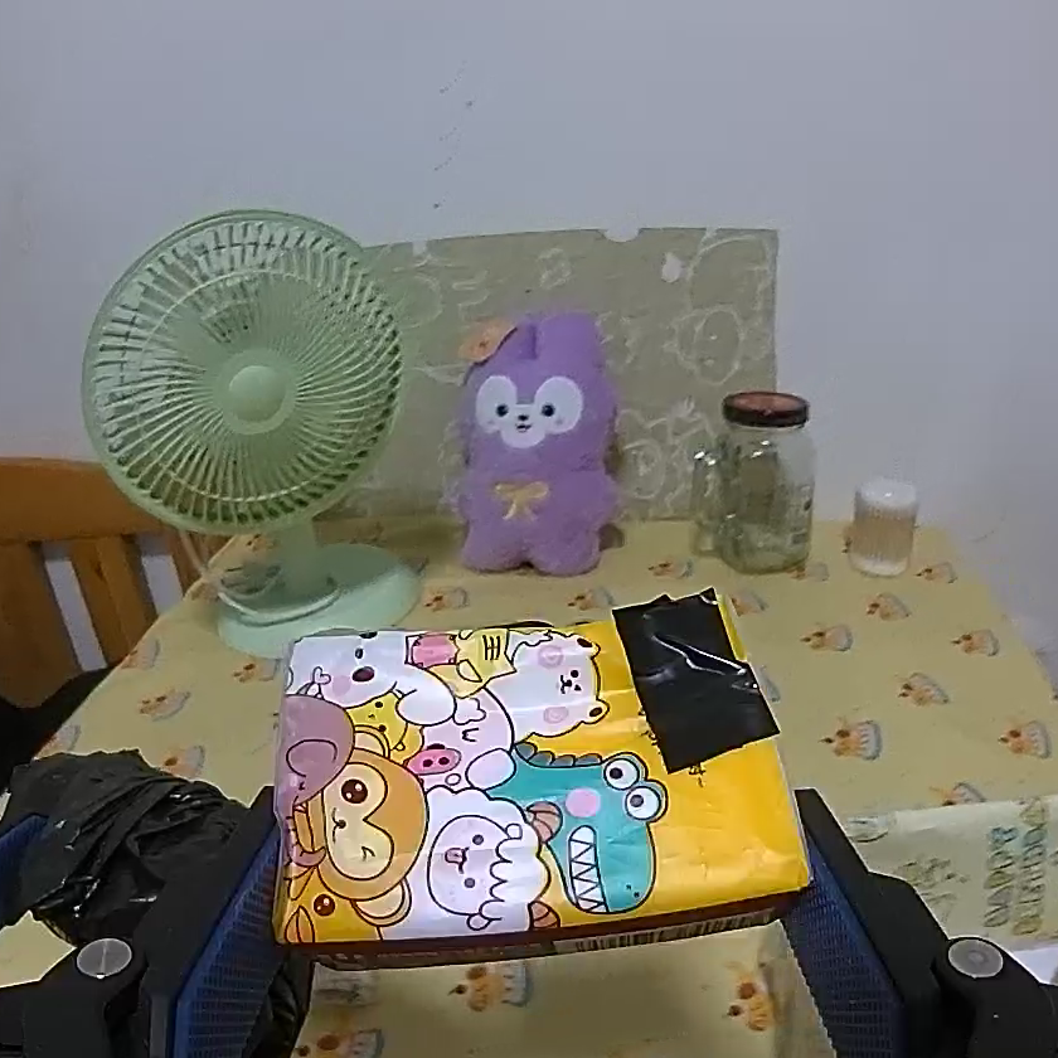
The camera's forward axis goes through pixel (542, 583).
Question: Write the position of the purple plush relative to the camera as x, y, z, in mm, using the axes x right, y up, z forward.
Answer: (-4, 85, 624)

